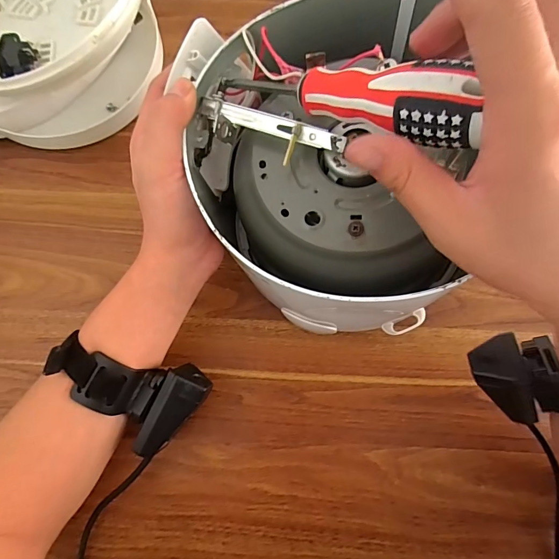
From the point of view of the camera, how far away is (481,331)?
0.362m

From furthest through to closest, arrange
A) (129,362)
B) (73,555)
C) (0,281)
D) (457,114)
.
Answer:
(0,281) → (73,555) → (129,362) → (457,114)

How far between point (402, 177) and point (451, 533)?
30.5 cm

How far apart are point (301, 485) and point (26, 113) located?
16.82 inches

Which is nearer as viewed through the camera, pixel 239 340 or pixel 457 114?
pixel 457 114

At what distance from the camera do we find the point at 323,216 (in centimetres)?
24.8

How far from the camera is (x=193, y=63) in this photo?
268mm

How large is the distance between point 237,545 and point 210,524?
2.8cm

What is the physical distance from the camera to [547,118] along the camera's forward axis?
5.51 inches

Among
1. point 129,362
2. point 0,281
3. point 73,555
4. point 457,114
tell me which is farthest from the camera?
point 0,281

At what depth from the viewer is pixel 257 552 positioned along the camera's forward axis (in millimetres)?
315

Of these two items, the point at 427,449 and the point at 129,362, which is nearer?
the point at 129,362

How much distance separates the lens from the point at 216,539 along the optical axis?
31.8 centimetres

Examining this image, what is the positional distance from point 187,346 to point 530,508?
319mm

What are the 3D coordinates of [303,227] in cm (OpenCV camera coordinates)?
(1.5, -3.2, 24.9)

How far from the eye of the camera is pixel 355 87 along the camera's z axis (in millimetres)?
202

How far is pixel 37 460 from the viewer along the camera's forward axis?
0.250m

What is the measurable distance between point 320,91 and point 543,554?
15.36 inches

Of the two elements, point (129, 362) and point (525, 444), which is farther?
point (525, 444)

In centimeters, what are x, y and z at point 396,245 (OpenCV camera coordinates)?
(6.8, -2.0, 23.3)

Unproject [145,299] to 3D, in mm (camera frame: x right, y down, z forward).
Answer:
(-92, 14, 266)

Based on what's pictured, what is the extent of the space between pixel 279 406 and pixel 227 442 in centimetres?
5.4

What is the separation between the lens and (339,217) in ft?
0.809
